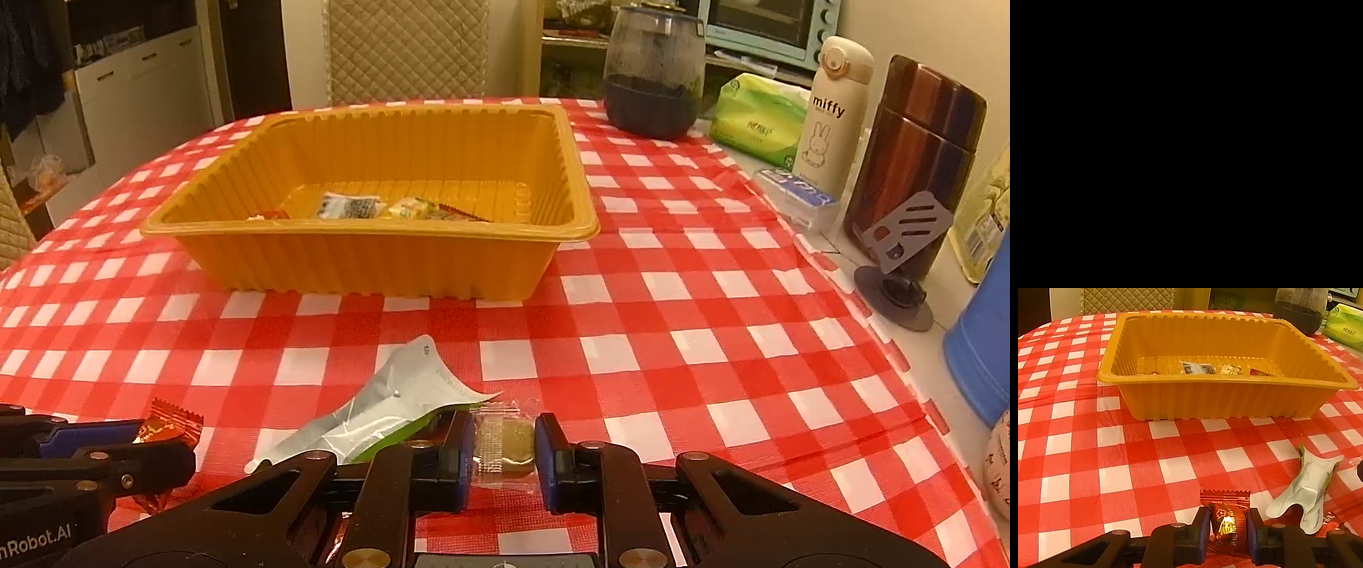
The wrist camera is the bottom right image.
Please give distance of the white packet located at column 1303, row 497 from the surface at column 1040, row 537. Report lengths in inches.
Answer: I'd say 8.0 inches.
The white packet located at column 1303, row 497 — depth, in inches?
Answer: Its depth is about 7.3 inches.
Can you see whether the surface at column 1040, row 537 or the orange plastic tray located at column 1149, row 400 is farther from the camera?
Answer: The orange plastic tray located at column 1149, row 400 is farther.
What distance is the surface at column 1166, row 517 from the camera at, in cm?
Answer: About 19.4 centimeters from the camera.
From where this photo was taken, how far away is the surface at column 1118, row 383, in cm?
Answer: 21.9 centimeters.
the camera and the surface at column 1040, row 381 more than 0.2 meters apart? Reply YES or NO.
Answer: YES
